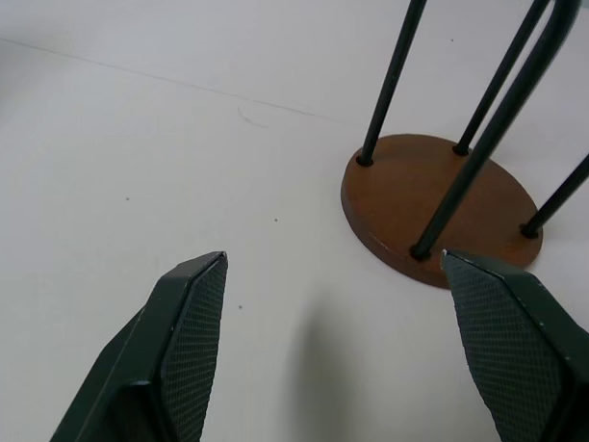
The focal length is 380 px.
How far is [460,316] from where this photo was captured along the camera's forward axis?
0.093 metres

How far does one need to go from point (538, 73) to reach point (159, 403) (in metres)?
0.131

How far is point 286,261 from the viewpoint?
175 millimetres

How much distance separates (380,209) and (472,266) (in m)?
0.104

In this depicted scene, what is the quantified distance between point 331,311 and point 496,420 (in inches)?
3.47

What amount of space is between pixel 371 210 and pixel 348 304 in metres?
0.051

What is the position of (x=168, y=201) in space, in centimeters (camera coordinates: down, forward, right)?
(-1.0, 19.0, -6.3)

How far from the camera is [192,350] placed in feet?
0.233

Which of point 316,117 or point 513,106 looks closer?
point 513,106

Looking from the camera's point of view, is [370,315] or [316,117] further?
[316,117]

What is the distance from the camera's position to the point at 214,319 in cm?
8.8

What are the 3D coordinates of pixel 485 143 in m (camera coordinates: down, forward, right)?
(-0.026, 0.130, 0.066)

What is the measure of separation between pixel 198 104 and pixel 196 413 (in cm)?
21.6

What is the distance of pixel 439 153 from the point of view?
0.753 feet

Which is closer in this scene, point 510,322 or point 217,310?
point 510,322

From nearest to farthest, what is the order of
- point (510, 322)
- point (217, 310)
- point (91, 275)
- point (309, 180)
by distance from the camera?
point (510, 322) → point (217, 310) → point (91, 275) → point (309, 180)

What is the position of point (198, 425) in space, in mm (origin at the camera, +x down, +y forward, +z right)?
(40, 74, -19)

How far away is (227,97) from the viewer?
25.8cm

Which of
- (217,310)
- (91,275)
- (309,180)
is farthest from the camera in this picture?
(309,180)

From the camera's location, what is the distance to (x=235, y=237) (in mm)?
180

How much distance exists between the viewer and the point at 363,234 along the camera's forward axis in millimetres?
184

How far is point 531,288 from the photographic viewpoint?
0.237ft

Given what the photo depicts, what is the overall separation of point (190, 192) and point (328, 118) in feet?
0.364
